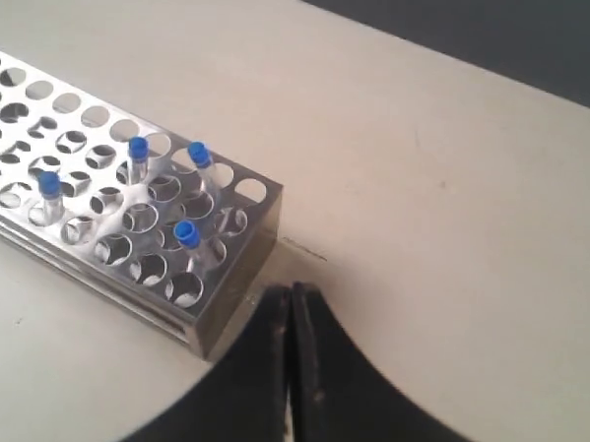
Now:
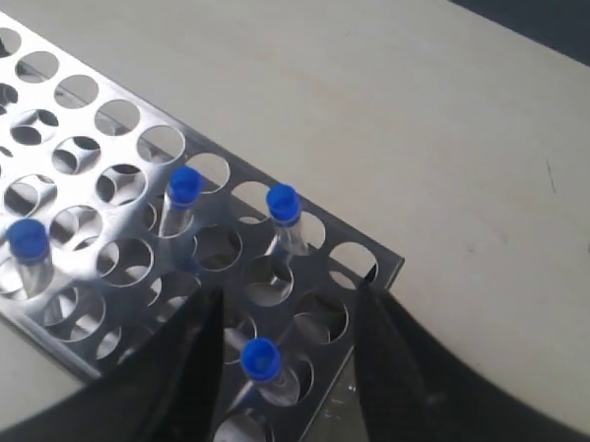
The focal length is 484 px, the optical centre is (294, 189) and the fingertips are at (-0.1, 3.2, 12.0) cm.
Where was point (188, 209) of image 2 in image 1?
[143, 163]
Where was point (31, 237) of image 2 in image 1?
[51, 182]
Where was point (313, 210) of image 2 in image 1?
[226, 162]
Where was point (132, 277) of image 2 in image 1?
[113, 210]
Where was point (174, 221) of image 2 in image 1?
[136, 174]
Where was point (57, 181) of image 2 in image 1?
[60, 159]
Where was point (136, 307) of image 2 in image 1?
[116, 226]
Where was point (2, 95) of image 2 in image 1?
[16, 113]
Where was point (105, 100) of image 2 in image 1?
[86, 107]
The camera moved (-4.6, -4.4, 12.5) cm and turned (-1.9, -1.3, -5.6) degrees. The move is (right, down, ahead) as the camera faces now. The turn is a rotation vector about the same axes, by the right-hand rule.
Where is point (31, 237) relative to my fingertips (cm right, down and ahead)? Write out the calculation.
Match in image 1: (51, 182)
Lens distortion: small
With the camera's turn undone = (51, 182) rotated by (1.9, 1.3, 5.6) degrees = (67, 143)
Disparity in y = 143 − 237 = -94 px
Pixels from centre = 143 − 189 = -46 px
Depth = (focal length × move down − pixels from centre × move ahead) / disparity = (484 × (-4.4) − (-46) × 12.5) / (-94) = (-2129.6 − (-575)) / (-94) = -1554.6 / (-94) = 16.5 cm
Right of the camera = (x − centre x) × depth / focal length = (31 − 294) × 16.5 / 484 = -9.0 cm
Down from the camera = (y − centre y) × depth / focal length = (237 − 189) × 16.5 / 484 = 1.6 cm
Offset = (right, down, depth) − fingertips = (-9.0, 1.6, 16.5) − (-0.1, 3.2, 12.0) = (-8.9, -1.6, 4.5) cm
Between the fingers? no
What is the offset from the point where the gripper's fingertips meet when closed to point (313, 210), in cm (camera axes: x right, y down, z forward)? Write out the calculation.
Match in image 1: (226, 162)
Lens distortion: small
With the camera's turn undone = (226, 162) rotated by (1.9, 1.3, 5.6) degrees = (241, 140)
Disparity in x = 241 − 313 = -72 px
Pixels from centre = 241 − 294 = -53 px
Depth = (focal length × move right − pixels from centre × move ahead) / disparity = (484 × (-4.6) − (-53) × 12.5) / (-72) = (-2226.4 − (-662.5)) / (-72) = -1563.9 / (-72) = 21.7 cm
Right of the camera = (x − centre x) × depth / focal length = (313 − 294) × 21.7 / 484 = 0.9 cm
Down from the camera = (y − centre y) × depth / focal length = (210 − 189) × 21.7 / 484 = 0.9 cm
Offset = (right, down, depth) − fingertips = (0.9, 0.9, 21.7) − (-0.1, 3.2, 12.0) = (1.0, -2.3, 9.7) cm
Between the fingers? no
